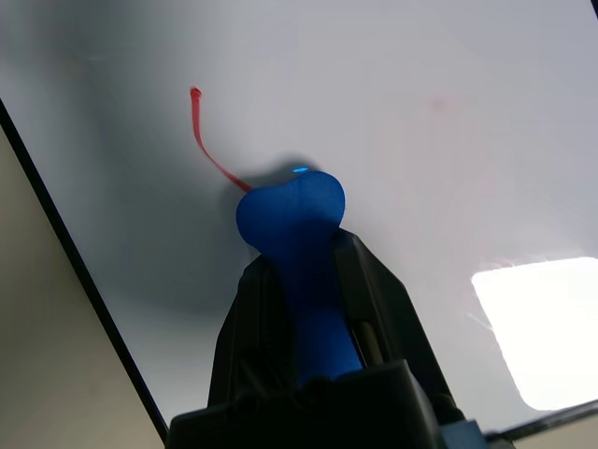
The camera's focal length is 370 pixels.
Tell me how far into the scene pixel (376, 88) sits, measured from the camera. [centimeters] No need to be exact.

14 centimeters.

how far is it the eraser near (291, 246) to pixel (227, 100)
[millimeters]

Approximately 63 millimeters.

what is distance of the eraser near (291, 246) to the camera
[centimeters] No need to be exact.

It's 13 centimeters away.

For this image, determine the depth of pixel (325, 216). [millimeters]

About 136 millimeters from the camera.

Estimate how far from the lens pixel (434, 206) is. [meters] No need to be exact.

The depth is 0.15 meters.

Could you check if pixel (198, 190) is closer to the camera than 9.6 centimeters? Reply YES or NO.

NO

